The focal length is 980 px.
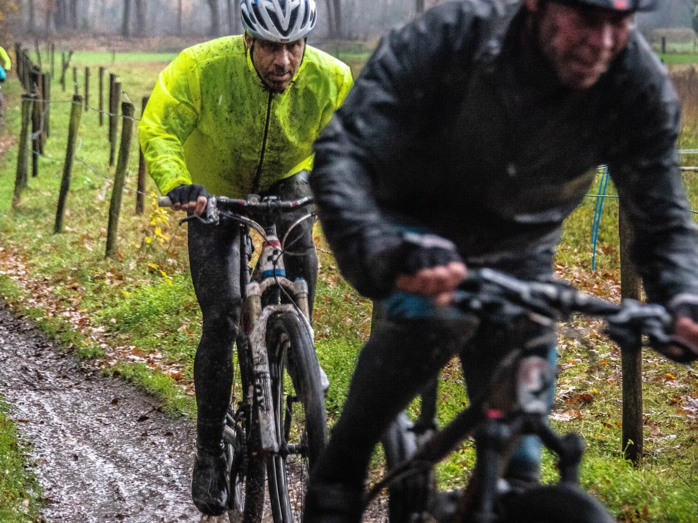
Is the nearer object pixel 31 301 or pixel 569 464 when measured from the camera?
pixel 569 464

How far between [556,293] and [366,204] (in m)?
0.52

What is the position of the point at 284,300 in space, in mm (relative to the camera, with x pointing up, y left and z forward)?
(-162, 272, 4113)

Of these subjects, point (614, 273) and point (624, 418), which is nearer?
point (624, 418)

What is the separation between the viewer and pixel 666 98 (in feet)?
8.07

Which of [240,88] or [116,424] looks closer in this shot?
[240,88]

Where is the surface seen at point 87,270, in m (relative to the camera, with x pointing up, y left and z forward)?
(-0.10, 2.97, 11.12)

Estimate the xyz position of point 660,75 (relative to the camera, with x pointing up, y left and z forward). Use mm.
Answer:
(466, -777, 2462)

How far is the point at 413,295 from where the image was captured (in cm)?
243

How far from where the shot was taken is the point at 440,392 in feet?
22.2

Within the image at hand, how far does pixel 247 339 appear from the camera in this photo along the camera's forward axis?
4.17 metres

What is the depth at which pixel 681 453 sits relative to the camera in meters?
5.99

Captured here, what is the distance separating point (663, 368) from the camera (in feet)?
25.1

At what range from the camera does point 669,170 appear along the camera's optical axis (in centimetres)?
249

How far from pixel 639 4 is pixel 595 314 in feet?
2.29

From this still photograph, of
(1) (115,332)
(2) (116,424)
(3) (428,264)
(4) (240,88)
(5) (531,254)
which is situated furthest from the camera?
(1) (115,332)

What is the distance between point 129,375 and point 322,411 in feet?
15.2

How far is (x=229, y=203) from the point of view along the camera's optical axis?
13.3ft

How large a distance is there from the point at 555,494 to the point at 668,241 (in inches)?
28.5

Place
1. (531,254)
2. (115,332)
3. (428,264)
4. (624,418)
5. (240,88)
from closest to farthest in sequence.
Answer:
1. (428,264)
2. (531,254)
3. (240,88)
4. (624,418)
5. (115,332)

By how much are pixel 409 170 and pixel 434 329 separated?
0.43 meters

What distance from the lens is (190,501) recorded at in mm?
5471

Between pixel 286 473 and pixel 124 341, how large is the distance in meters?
5.20
